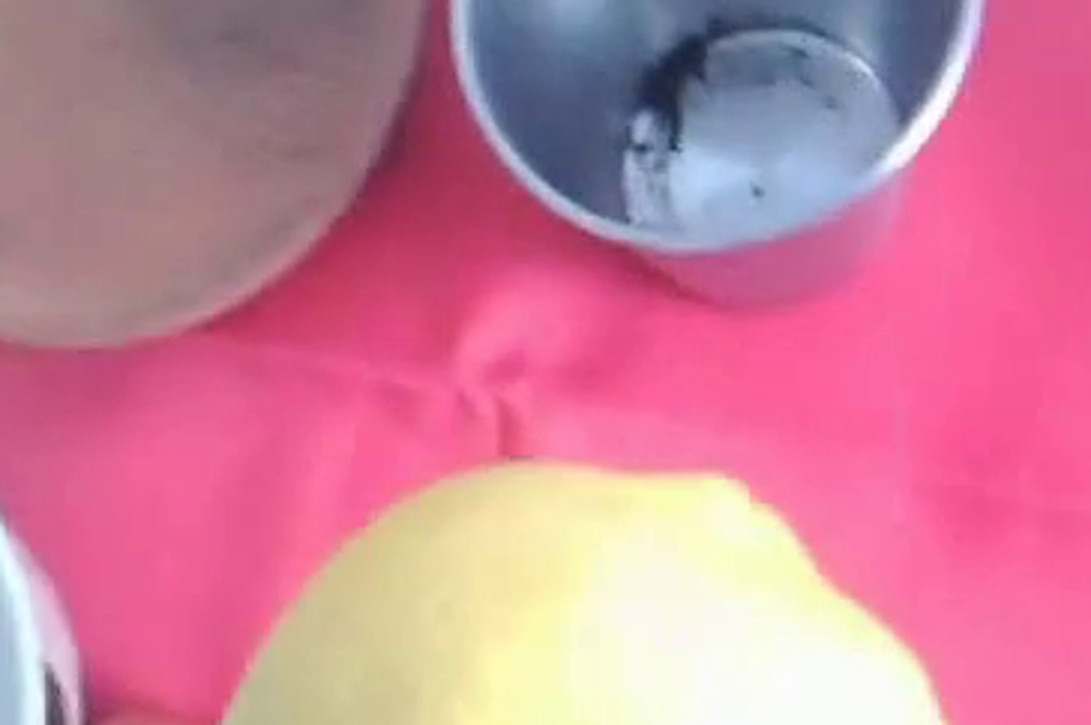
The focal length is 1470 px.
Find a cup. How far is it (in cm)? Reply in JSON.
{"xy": [714, 28], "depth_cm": 29.3}
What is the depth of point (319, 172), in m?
0.30
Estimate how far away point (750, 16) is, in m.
0.29
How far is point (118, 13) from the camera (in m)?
0.32
